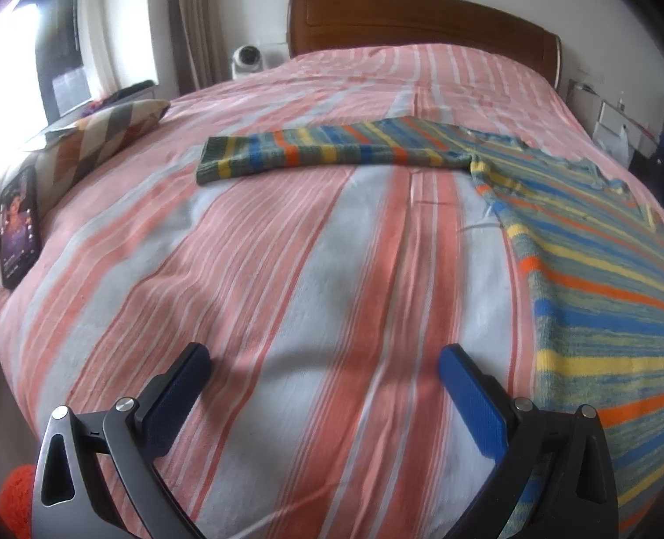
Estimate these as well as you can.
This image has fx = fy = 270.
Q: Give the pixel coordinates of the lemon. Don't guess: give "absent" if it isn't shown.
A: absent
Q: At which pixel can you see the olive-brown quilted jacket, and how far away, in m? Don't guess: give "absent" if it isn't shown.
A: absent
